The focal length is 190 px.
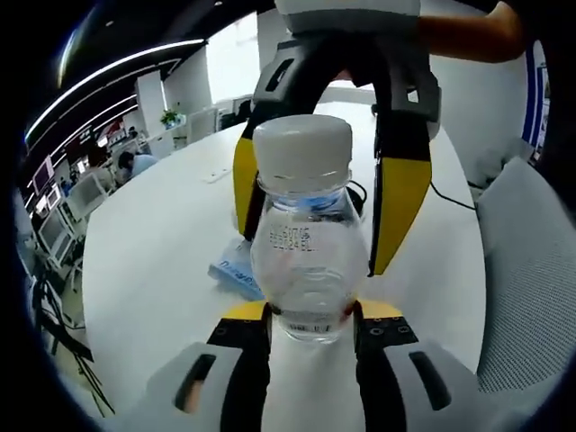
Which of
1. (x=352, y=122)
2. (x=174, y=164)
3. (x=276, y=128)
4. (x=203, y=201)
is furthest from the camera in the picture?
(x=352, y=122)

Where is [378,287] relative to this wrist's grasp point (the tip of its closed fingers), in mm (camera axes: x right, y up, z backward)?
(85, -24, -72)

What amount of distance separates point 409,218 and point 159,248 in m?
0.358

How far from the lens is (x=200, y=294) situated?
0.653 ft

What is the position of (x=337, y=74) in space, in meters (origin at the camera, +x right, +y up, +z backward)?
(0.020, 0.090, -0.089)

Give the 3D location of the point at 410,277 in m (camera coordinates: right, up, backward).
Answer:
(0.127, -0.067, -0.199)

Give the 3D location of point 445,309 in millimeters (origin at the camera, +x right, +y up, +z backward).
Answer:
(160, -100, -158)

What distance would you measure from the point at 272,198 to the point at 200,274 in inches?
8.55

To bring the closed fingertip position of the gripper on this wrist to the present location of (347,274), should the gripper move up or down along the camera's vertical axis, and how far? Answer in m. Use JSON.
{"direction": "up", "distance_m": 0.029}

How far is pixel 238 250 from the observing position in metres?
0.235

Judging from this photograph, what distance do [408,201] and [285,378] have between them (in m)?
0.173

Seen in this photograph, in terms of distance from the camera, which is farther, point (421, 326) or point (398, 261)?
point (398, 261)

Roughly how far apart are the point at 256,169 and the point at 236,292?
0.171m

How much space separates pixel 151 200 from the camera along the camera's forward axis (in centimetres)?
40.1

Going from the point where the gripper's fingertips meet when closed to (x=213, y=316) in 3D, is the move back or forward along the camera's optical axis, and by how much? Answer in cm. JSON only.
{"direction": "forward", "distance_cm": 5.4}

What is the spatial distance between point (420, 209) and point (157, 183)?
735 millimetres

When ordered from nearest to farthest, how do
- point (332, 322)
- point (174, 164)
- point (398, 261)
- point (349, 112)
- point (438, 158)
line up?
point (332, 322) → point (398, 261) → point (438, 158) → point (174, 164) → point (349, 112)

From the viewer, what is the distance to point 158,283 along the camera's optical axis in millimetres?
208

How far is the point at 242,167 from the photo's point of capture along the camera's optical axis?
8.5 centimetres

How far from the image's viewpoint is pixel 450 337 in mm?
131

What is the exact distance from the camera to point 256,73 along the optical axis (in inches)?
101.07

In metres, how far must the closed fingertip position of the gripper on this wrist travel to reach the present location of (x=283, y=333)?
0.075

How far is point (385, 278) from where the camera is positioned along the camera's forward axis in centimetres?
20.4

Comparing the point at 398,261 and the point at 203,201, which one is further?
the point at 203,201

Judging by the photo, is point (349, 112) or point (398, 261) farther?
point (349, 112)

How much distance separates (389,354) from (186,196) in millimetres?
469

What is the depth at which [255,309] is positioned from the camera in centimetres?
9.7
